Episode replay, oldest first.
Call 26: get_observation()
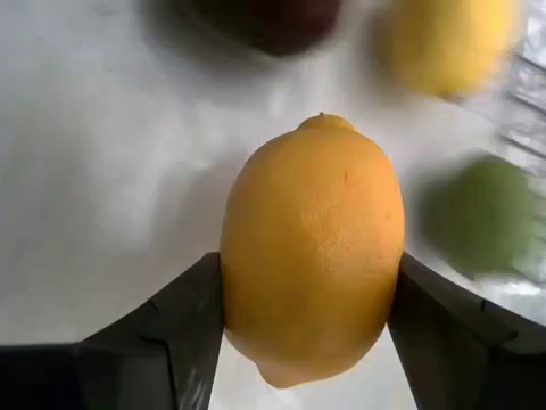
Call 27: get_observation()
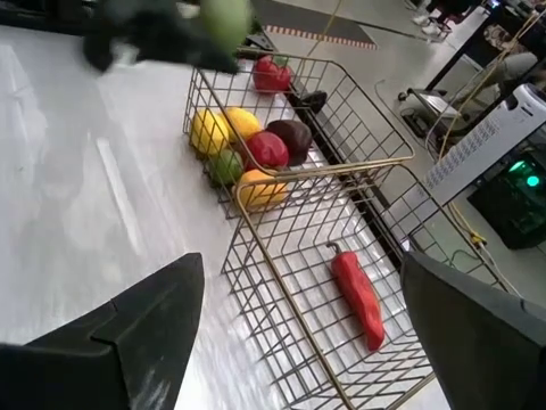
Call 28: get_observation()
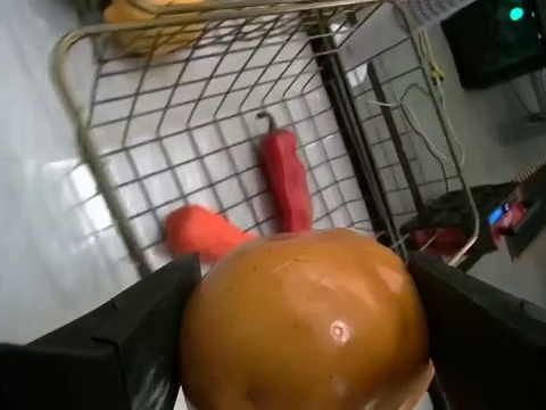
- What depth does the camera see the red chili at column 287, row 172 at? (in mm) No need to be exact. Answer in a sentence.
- It's about 340 mm away.
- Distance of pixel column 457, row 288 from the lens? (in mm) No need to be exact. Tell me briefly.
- Somewhere near 81 mm.
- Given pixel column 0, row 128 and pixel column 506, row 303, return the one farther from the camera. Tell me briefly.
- Pixel column 0, row 128, I'd say.
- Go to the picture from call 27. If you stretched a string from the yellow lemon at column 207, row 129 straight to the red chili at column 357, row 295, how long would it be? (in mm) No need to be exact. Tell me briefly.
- Close to 295 mm.
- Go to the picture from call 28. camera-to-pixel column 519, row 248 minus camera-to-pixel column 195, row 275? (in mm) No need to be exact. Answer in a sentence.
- It's 2379 mm farther away.
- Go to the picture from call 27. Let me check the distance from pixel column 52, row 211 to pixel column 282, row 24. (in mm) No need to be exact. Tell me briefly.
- Around 3379 mm.
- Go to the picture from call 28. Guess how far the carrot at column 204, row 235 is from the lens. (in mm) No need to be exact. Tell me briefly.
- About 280 mm.
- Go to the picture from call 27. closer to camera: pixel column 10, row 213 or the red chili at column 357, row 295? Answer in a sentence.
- Pixel column 10, row 213 is in front.
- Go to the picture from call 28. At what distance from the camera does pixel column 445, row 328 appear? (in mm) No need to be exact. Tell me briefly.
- Looks like 86 mm.
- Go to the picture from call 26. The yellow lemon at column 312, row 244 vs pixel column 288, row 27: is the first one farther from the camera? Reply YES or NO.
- NO
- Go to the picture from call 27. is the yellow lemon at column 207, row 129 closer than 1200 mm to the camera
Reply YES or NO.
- YES
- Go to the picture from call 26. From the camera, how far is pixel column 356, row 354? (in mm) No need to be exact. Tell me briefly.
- Maybe 90 mm.
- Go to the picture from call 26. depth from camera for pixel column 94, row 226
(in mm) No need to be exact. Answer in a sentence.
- It's about 149 mm away.
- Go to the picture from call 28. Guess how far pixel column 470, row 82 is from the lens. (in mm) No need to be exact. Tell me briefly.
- Close to 2425 mm.
